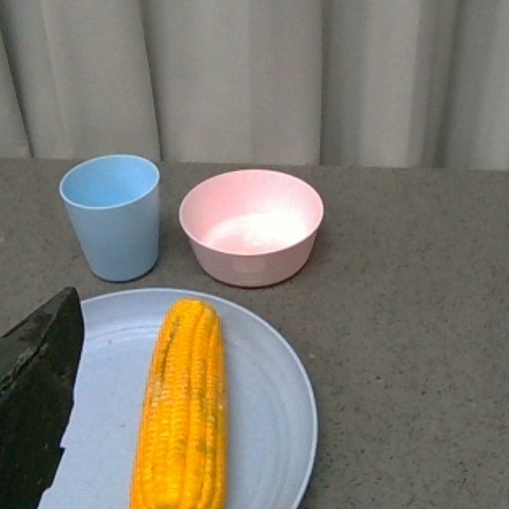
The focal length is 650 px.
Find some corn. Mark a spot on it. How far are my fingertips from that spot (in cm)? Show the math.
Where the fingertips would meet: pixel (332, 304), depth: about 10.0 cm
Corn: pixel (178, 483), depth: about 32.3 cm
Ahead = object depth - fingertip depth = 32.3 - 10.0 = 22.3 cm
Right of the fingertips: about -6.0 cm
Down from the fingertips: about 14.1 cm
Distance = sqrt(ahead^2 + right^2 + down^2) = sqrt(22.3^2 + (-6.0)^2 + 14.1^2) = 27.1 cm
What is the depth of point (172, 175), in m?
0.678
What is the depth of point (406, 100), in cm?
65.6
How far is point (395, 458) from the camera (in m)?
0.390
